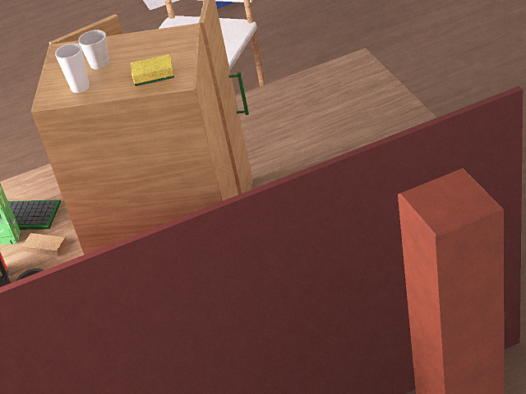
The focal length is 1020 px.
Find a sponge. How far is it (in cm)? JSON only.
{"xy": [152, 70], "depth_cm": 247.6}
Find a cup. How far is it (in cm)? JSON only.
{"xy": [73, 66], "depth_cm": 245.3}
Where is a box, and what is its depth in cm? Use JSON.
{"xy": [44, 244], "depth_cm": 315.6}
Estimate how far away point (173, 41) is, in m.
2.625
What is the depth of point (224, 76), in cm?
291.7
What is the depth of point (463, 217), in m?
2.011
